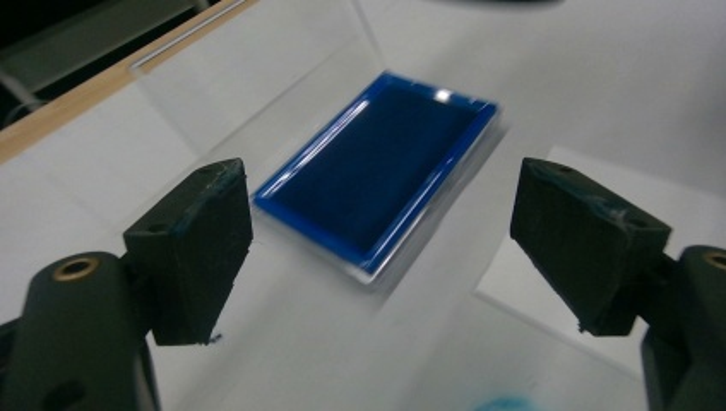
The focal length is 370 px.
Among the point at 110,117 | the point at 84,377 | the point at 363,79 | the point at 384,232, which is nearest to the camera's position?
the point at 84,377

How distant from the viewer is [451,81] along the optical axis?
0.271 m

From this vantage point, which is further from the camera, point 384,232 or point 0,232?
point 0,232

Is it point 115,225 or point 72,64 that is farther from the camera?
point 72,64

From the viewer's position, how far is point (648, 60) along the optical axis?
254 millimetres

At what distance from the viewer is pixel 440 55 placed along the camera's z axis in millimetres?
294

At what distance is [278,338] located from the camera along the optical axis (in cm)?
17.2

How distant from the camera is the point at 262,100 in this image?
11.51 inches

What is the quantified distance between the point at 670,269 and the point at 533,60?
249 millimetres

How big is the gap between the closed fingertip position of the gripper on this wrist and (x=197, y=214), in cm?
5.1

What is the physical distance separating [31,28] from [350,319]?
5.561ft

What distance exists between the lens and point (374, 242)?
179 mm

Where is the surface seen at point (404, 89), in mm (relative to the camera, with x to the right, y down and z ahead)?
(28, -78, 249)

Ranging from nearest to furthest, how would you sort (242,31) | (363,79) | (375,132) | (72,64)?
(375,132) → (363,79) → (242,31) → (72,64)

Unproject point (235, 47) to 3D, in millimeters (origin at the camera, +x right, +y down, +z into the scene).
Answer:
(-122, -152, 353)

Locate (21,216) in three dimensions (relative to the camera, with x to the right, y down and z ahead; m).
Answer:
(-0.230, 0.007, 0.248)

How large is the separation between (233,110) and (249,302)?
16.7 cm

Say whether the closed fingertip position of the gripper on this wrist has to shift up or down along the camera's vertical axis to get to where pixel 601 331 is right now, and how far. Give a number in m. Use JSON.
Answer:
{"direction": "down", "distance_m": 0.029}

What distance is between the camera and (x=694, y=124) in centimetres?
21.3

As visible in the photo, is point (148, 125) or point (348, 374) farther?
point (148, 125)

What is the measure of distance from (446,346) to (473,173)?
0.330 feet

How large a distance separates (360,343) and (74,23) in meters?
1.737

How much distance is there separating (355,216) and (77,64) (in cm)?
171.1

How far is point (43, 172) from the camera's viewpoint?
0.276 metres

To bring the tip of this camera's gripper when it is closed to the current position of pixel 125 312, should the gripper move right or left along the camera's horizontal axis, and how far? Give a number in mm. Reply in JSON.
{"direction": "left", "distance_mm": 42}

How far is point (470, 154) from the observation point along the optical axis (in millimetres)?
211

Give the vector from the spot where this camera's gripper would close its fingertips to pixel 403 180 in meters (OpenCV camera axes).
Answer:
(0.017, -0.009, 0.093)
